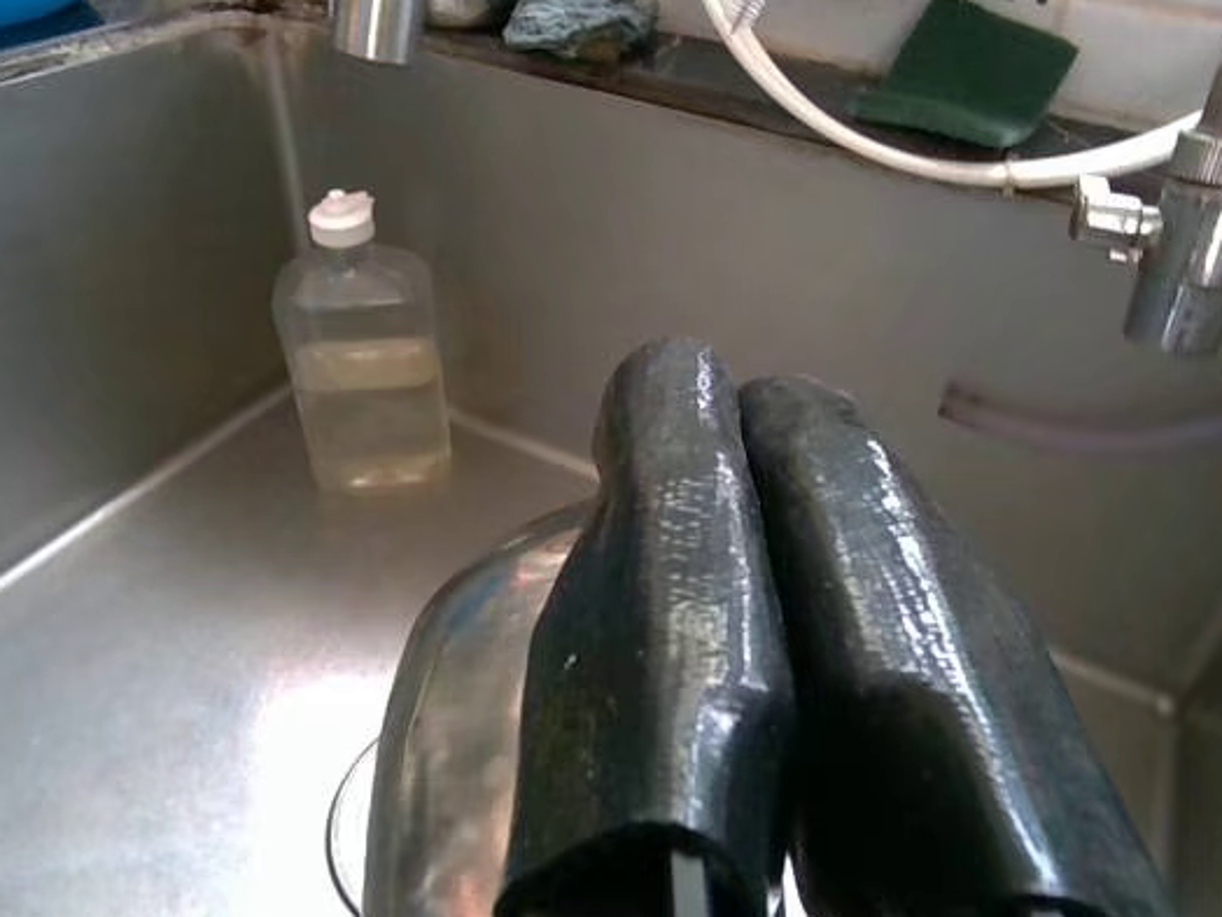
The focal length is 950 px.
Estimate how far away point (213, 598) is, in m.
0.456
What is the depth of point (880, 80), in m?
0.387
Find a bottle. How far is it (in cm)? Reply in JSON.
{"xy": [350, 304], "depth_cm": 45.3}
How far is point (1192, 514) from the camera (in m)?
0.367
